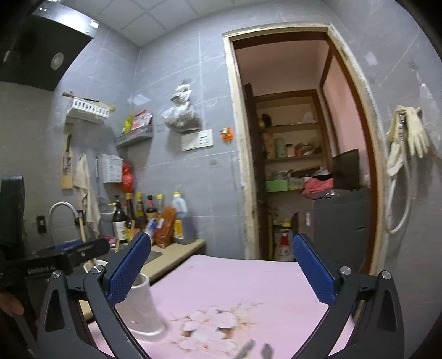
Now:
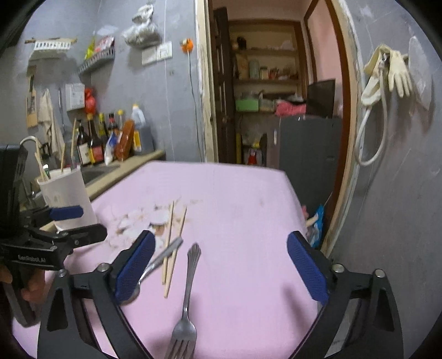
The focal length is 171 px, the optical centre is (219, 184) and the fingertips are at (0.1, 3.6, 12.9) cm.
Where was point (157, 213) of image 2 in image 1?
[223, 317]
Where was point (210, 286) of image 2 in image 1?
out of view
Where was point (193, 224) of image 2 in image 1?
[259, 326]
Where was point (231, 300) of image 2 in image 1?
out of view
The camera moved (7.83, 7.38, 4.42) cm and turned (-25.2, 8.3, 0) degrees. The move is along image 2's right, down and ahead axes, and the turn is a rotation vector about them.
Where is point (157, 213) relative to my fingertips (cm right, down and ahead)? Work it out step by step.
Same point in image 1: (223, 317)
Lens distortion: too large to triangulate
Estimated depth ≈ 30.7 cm
Right of the camera ≈ -11.7 cm
Down from the camera ≈ 5.6 cm
From the fingertips = (right, down, depth) - fingertips = (-11.7, 5.6, 30.7) - (0.1, 3.6, 12.9) = (-11.8, 2.0, 17.8) cm
If I closed now, would that point be between the fingertips? no
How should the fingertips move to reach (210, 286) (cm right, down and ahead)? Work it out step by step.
Same point in image 1: out of view, so can't triangulate
Estimated depth ≈ 17.0 cm
Right of the camera ≈ -1.0 cm
Down from the camera ≈ 11.6 cm
From the fingertips = (right, down, depth) - fingertips = (-1.0, 11.6, 17.0) - (0.1, 3.6, 12.9) = (-1.1, 8.0, 4.1) cm
If I closed now, would that point be between the fingertips? no
